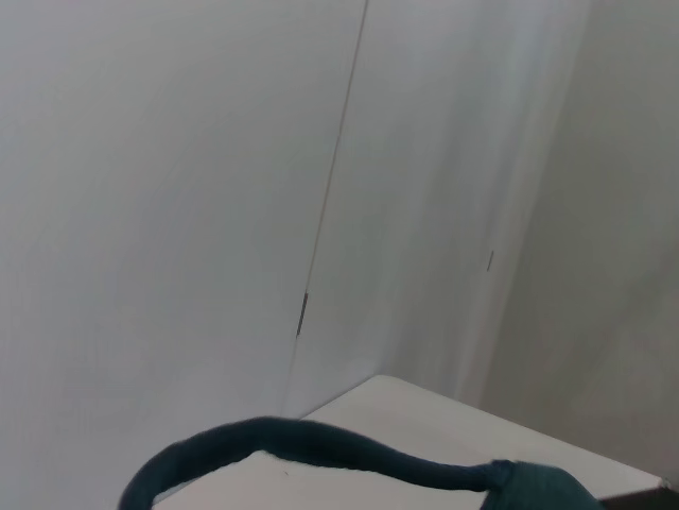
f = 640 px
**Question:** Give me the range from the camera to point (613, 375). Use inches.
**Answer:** 57.7

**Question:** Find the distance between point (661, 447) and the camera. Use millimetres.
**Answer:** 1438

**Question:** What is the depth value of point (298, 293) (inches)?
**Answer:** 23.1

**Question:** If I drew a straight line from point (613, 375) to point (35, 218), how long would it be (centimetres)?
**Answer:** 141.3

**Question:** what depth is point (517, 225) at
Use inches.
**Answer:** 53.8

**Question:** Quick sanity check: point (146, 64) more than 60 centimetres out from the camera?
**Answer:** no

